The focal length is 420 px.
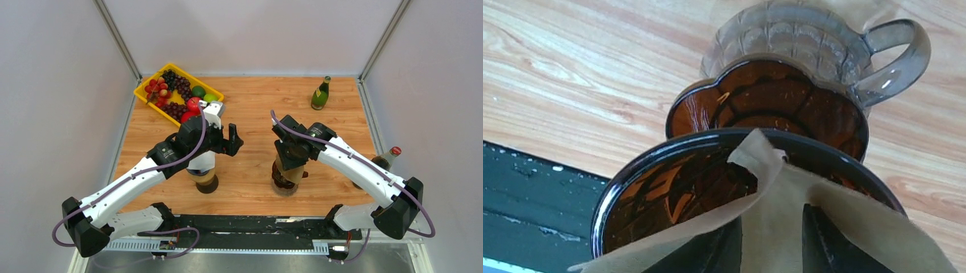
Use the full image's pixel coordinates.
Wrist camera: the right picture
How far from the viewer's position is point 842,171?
12.8 cm

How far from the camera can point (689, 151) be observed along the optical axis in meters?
0.128

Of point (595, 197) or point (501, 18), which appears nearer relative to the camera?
point (501, 18)

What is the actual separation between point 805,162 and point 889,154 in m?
0.192

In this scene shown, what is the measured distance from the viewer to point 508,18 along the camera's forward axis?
0.290 metres

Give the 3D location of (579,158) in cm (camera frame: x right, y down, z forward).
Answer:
(-10.9, 1.7, 33.3)

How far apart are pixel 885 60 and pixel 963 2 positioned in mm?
56

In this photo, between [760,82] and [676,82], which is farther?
[676,82]

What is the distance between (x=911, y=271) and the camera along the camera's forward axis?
10.8 cm

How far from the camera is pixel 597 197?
345mm

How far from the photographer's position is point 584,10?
28.0 cm

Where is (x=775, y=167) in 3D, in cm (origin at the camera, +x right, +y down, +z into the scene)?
(1.6, 0.9, 12.7)

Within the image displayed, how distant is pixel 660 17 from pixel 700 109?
11.8 centimetres

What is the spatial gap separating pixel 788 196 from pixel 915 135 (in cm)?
19.7

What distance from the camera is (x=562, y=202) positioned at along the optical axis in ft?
1.153

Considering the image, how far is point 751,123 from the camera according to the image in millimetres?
179

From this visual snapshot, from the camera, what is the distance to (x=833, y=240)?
0.101m

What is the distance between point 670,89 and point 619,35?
47 mm

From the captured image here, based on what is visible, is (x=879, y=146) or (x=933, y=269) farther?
(x=879, y=146)

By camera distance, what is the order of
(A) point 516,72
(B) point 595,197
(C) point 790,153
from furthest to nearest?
(B) point 595,197 > (A) point 516,72 > (C) point 790,153

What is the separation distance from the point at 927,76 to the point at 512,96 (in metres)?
0.286

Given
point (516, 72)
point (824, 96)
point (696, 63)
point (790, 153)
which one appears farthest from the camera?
point (516, 72)

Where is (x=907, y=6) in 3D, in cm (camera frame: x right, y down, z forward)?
(11.2, -7.9, 25.0)
